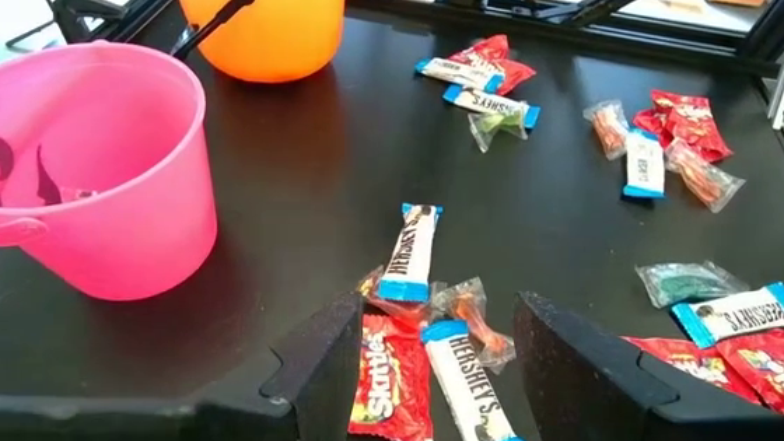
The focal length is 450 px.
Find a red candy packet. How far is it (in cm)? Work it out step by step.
Position in the image: (392, 403)
Endpoints: (390, 440), (404, 329)
Apparent size = sqrt((404 - 390)^2 + (440 - 329)^2) = 112 px
Real size: about 7.0 cm
Distance = focal length * real size / apparent size = 450 * 7.0 / 112 = 28.1 cm
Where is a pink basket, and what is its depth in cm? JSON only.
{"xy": [72, 168], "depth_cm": 33.1}
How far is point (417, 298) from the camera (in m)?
0.307
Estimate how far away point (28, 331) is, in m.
0.294
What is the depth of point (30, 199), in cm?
30.6
